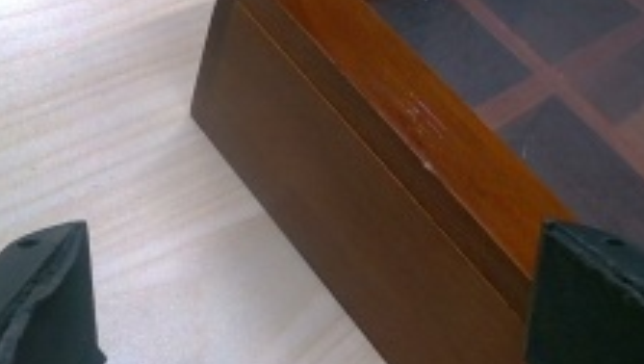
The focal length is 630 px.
depth reading for the spot at x=145, y=85:
201 mm
the spot at x=353, y=336 rearward offset from the spot at x=30, y=275:
104 mm
the spot at x=449, y=232 z-depth:
141 mm
